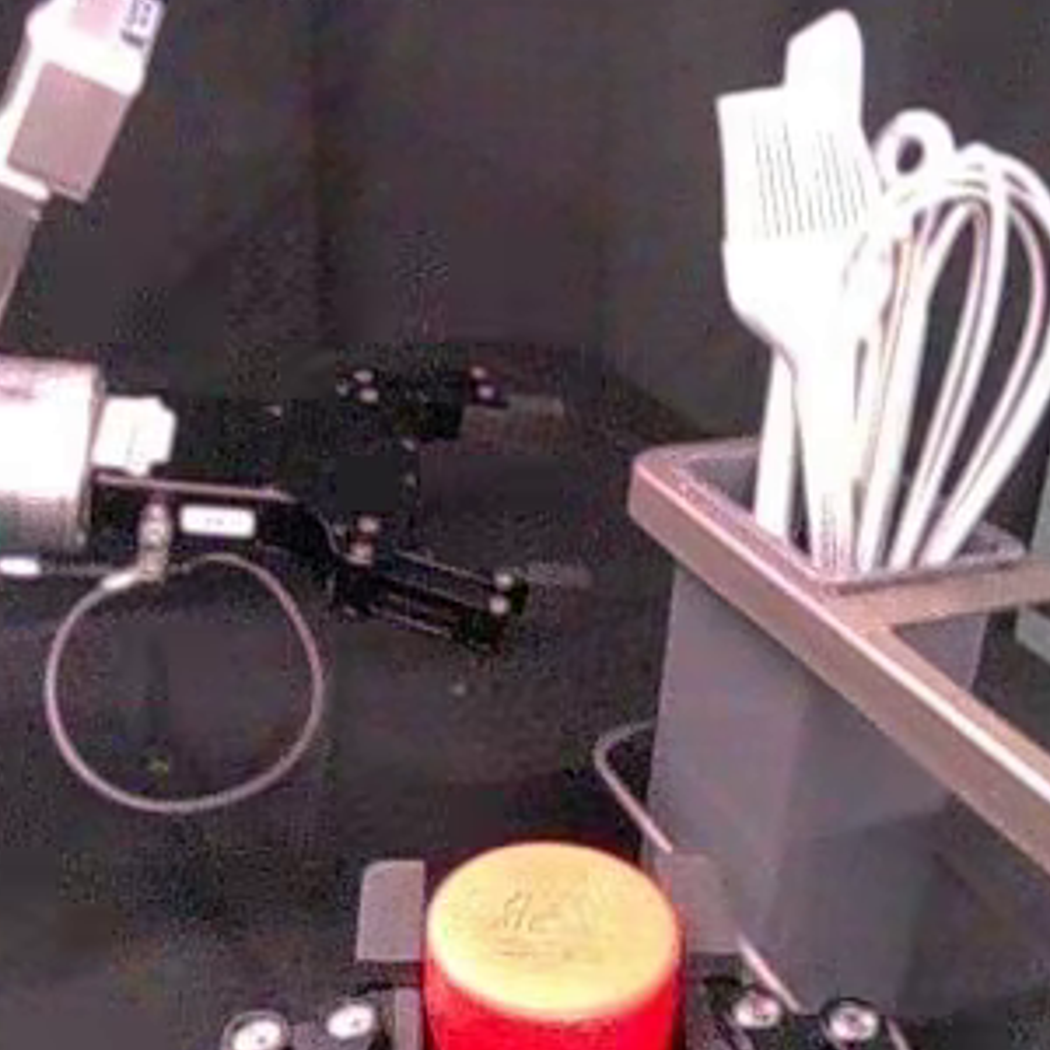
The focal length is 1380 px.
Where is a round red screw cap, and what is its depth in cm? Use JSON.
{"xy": [551, 1002], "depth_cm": 12.1}
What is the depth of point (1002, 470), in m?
0.27
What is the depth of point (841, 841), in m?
0.29
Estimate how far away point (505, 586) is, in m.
0.40
